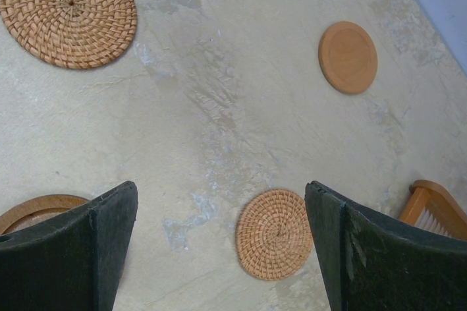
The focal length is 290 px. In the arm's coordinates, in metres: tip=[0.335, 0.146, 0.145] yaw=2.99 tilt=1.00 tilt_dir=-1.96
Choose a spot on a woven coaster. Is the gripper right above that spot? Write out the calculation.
Woven coaster: pixel (74, 29)
Going straight down, the gripper lands at: (173, 181)
Offset right in the picture ≈ -0.090 m
Offset up in the picture ≈ 0.133 m
Picture right, in the arm's axes = (cos(yaw), sin(yaw)) = (cos(2.99), sin(2.99)) = (-0.989, 0.151)
Picture up, in the arm's axes = (-sin(yaw), cos(yaw)) = (-0.151, -0.989)
Move = offset right · picture right + offset up · picture up = -0.090 · (-0.989, 0.151) + 0.133 · (-0.151, -0.989) = (0.069, -0.145) m
Goal = tip + move = (0.335, 0.146) + (0.069, -0.145) = (0.404, 0.001) m
Distance to move = √(0.069² + (-0.145)²) = 0.161 m
Lined up (within 0.02 m)? 0.161 ≥ 0.02, so no
